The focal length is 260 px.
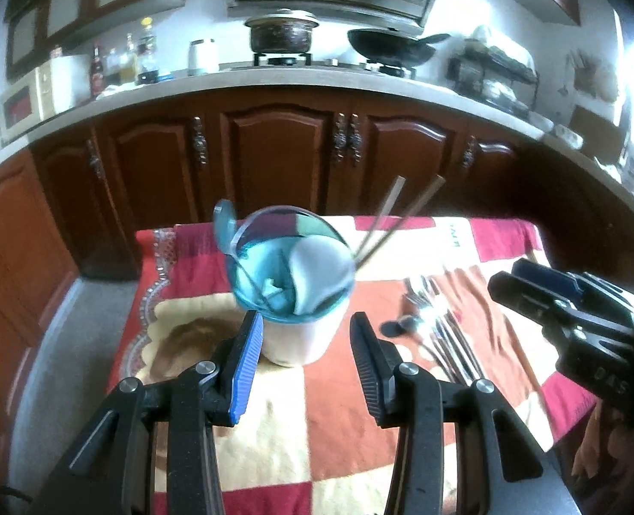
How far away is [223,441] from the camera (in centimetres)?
20.7

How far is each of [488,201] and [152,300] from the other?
3.578ft

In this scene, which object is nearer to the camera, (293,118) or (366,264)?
(366,264)

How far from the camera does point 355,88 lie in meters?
0.586

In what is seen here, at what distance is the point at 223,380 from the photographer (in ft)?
0.248

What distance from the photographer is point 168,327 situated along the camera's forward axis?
0.309 metres

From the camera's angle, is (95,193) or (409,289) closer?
(409,289)

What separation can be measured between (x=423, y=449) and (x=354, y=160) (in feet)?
2.522

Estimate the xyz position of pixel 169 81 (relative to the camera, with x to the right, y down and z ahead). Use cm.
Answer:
(-38.2, -46.5, 49.9)

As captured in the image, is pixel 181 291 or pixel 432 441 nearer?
pixel 432 441

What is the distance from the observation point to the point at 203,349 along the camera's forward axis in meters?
0.292

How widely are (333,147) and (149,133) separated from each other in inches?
21.53

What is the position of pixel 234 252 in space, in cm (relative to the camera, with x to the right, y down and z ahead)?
(-7.7, -0.5, 23.9)

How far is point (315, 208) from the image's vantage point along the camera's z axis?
0.837 metres

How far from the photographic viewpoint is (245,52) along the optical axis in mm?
885

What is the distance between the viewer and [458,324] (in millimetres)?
342

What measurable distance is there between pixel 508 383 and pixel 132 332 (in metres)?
0.529

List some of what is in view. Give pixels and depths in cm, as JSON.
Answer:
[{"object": "round blue-rimmed white utensil holder", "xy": [300, 342], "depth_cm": 23.5}, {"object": "broad white spoon", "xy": [317, 263], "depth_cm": 22.8}, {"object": "long-handled blue spoon", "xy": [225, 225], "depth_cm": 20.4}]
